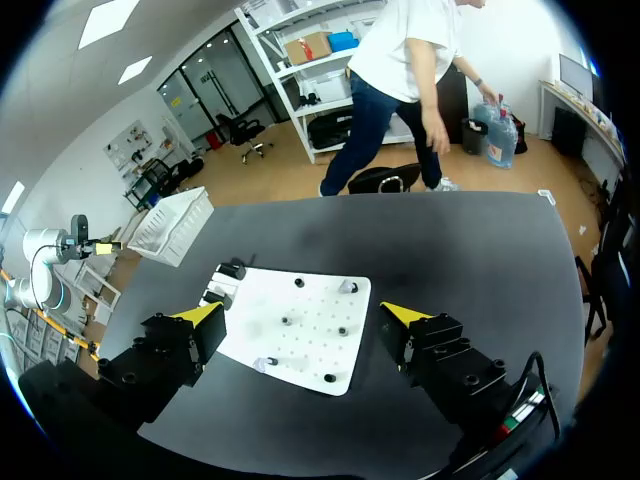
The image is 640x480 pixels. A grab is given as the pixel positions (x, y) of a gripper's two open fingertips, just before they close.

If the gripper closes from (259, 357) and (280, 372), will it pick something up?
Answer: Yes

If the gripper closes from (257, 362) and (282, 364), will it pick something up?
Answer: Yes

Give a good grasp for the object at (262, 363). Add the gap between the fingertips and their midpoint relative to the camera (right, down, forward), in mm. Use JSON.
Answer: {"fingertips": [[267, 350], [271, 382]], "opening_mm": 46, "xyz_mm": [-50, 172, 231]}

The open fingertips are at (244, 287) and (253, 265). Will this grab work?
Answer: No

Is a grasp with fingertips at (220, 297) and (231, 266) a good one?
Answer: No

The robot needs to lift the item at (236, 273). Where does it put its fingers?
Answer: [[229, 284], [238, 264]]

